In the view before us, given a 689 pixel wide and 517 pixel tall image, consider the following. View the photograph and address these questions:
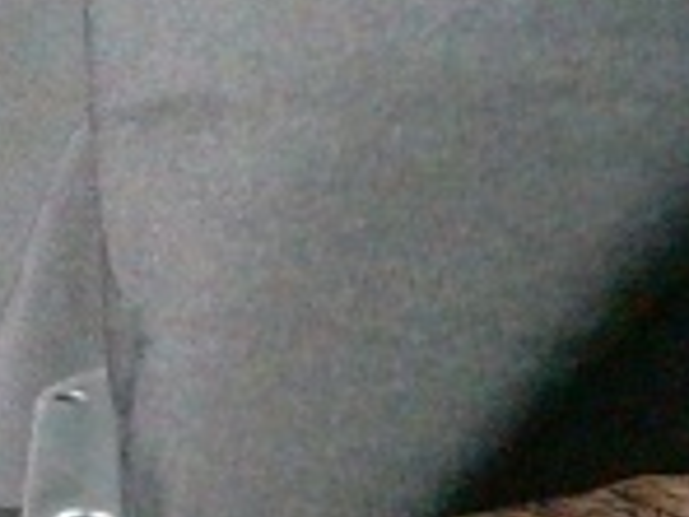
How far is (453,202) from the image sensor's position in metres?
0.065

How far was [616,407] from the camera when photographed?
10.2cm

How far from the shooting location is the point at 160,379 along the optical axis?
69 millimetres

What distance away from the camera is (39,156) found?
190mm

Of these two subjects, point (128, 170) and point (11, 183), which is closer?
point (128, 170)

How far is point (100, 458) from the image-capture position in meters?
0.086

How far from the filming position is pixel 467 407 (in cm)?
6.5

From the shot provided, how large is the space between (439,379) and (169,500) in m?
0.020

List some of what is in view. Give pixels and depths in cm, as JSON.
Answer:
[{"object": "cloth", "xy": [314, 123], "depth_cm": 6.7}]

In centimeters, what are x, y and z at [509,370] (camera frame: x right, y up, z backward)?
(1.0, -0.7, -6.5)

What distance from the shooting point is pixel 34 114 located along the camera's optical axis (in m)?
0.192

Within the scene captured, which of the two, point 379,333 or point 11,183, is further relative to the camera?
point 11,183

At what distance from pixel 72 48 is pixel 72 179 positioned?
0.031 metres

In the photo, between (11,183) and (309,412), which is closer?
(309,412)

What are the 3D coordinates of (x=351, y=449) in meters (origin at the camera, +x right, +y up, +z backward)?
(0.000, -0.012, -0.065)

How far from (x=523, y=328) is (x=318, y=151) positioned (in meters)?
0.016

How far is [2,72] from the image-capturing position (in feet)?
0.643
